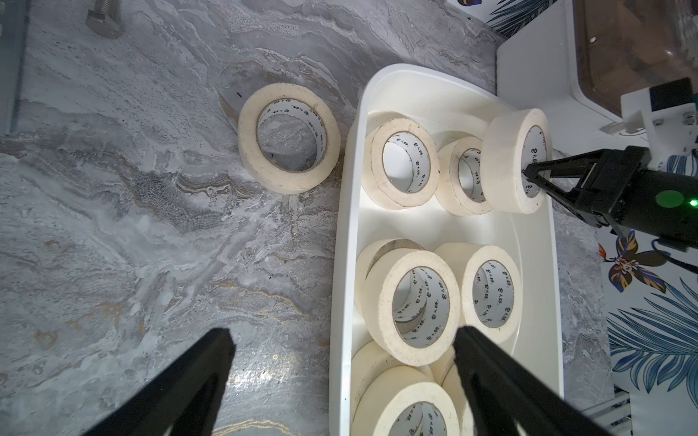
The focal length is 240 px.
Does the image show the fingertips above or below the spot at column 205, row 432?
above
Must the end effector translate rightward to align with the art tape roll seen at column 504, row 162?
yes
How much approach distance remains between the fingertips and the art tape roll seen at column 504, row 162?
approximately 22.5 cm
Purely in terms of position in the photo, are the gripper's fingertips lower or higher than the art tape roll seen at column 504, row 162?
lower
